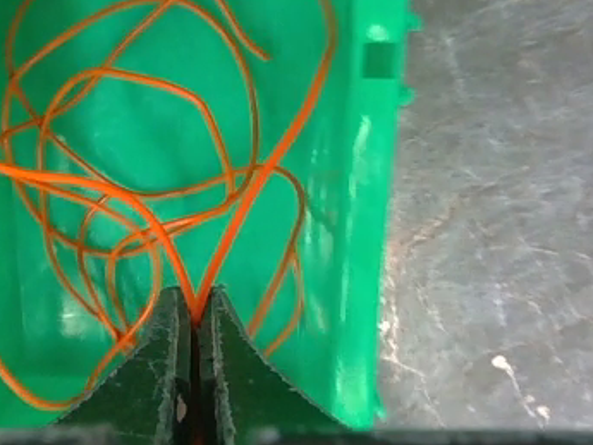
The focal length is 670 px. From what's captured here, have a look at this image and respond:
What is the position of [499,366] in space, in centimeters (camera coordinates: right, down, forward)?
(6.9, 5.0, 24.3)

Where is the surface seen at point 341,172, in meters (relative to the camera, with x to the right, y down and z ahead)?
(0.009, -0.010, 0.143)

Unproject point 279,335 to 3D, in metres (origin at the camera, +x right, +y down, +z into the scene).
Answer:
(-0.006, 0.038, 0.229)

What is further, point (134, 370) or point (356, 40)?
point (356, 40)

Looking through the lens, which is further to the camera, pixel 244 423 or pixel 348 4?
pixel 348 4

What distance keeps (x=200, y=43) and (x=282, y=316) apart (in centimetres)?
9.4

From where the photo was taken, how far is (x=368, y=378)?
0.506 ft

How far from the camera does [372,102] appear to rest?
0.14 meters

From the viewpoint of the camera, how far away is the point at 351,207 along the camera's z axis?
142 millimetres

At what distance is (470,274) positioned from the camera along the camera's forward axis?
23.2 centimetres

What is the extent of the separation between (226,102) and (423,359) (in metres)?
0.11

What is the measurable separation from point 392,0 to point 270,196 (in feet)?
0.32

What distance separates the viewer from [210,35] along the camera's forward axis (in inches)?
7.95

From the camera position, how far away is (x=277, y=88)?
0.21 m

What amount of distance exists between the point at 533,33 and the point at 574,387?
122 millimetres

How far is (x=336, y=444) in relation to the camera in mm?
38

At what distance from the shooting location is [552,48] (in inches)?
8.36

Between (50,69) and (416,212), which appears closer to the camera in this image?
(50,69)

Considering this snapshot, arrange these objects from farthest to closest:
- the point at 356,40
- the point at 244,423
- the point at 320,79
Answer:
1. the point at 320,79
2. the point at 356,40
3. the point at 244,423

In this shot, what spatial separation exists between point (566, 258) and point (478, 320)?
34mm

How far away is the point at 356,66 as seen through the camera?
5.26 inches

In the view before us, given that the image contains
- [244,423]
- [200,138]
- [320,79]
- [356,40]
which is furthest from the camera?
[200,138]

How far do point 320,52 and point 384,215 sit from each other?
0.08 metres
